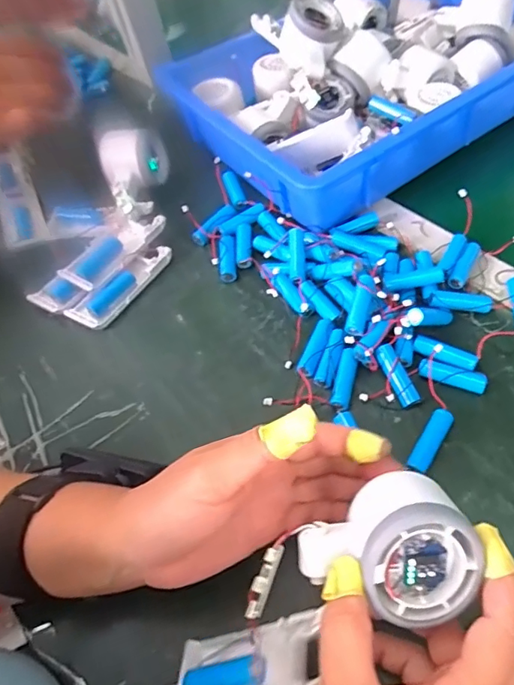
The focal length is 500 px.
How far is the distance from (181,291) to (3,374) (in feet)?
0.536

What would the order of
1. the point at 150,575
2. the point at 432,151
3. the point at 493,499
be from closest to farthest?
the point at 150,575 < the point at 493,499 < the point at 432,151

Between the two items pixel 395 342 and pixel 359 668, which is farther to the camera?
pixel 395 342

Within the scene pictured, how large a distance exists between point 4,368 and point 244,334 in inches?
8.18

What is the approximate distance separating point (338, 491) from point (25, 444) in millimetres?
248

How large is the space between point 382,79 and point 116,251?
0.325m

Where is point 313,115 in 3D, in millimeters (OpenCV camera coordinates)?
(64, -239, 521)

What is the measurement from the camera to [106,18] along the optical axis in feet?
2.752

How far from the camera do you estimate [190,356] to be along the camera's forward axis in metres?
0.428

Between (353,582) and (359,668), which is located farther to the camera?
(353,582)

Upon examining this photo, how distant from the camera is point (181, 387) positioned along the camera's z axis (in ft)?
1.347

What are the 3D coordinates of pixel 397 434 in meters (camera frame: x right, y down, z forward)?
(0.106, 0.069, 0.356)

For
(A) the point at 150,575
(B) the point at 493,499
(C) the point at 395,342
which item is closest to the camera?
(A) the point at 150,575

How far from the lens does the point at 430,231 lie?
462mm

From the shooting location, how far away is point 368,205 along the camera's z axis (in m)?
0.476

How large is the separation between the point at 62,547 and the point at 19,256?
0.354 meters

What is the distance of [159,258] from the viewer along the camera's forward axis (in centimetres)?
49.4

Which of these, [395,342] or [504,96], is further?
[504,96]

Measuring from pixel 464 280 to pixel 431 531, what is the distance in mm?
252

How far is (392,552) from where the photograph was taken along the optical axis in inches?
8.78

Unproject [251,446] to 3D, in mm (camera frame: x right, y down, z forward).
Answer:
(0, 51, 248)

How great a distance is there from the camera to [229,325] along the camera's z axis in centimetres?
44.2

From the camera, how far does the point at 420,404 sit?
14.23 inches
